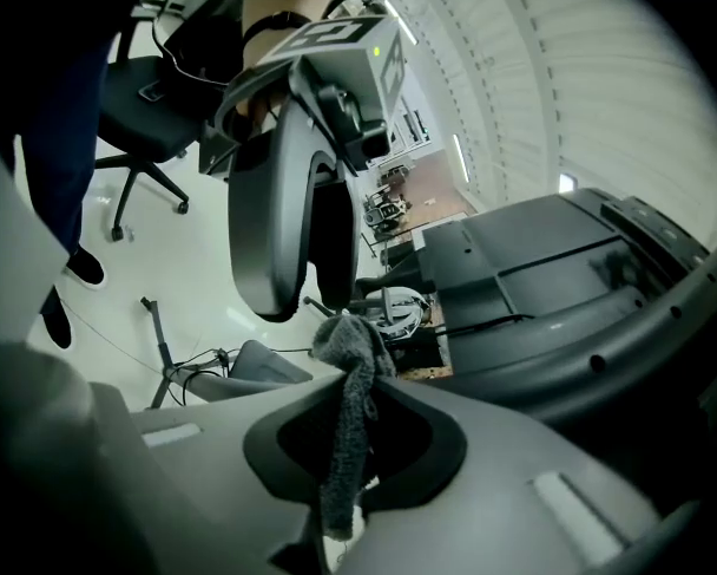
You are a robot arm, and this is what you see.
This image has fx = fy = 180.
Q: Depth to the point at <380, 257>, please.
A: 350.8 cm.
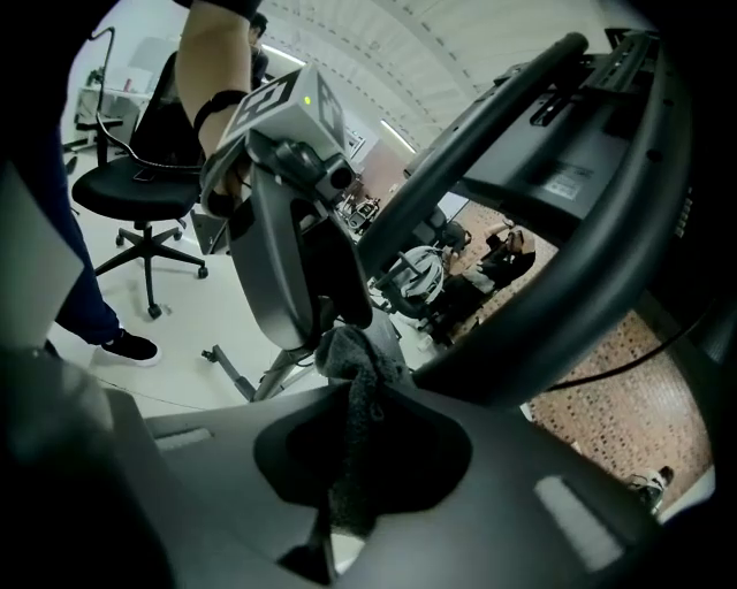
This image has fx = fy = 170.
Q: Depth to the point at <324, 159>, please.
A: 10.9 cm.
